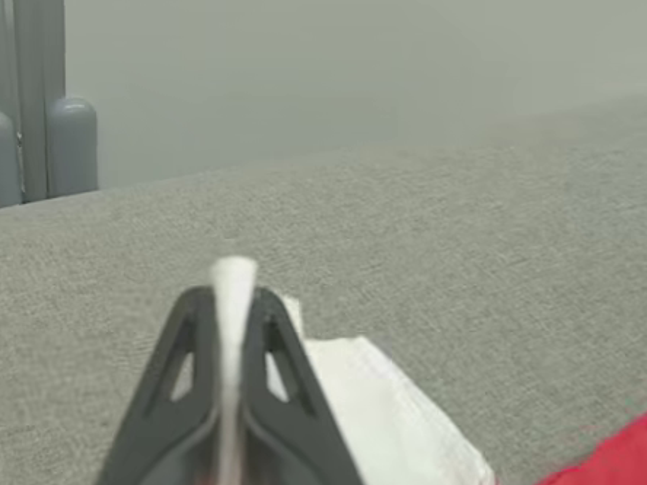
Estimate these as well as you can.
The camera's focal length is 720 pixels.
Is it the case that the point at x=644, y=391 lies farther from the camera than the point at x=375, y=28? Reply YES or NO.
NO.
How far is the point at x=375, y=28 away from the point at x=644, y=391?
Approximately 50.9 cm.
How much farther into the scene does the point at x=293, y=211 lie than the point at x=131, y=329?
Approximately 8.3 cm.
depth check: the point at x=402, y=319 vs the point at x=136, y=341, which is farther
The point at x=402, y=319.
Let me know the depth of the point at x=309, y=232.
Approximately 30.1 cm.
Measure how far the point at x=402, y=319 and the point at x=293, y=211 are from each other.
Approximately 7.8 cm.
